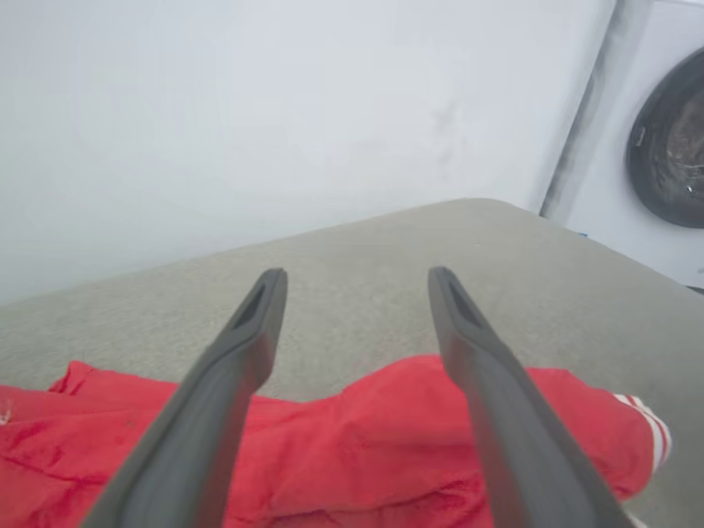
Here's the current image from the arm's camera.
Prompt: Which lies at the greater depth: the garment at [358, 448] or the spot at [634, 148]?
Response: The spot at [634, 148]

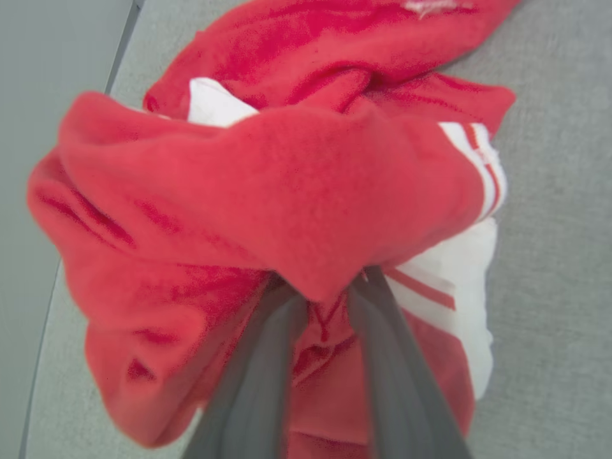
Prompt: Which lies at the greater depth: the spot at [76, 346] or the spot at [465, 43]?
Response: The spot at [76, 346]

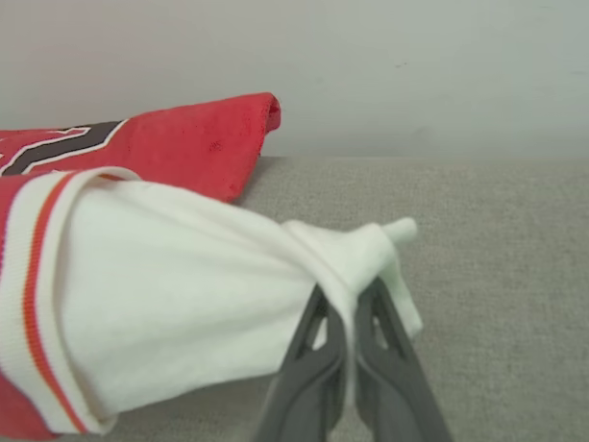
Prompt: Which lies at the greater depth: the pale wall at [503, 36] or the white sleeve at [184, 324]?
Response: The pale wall

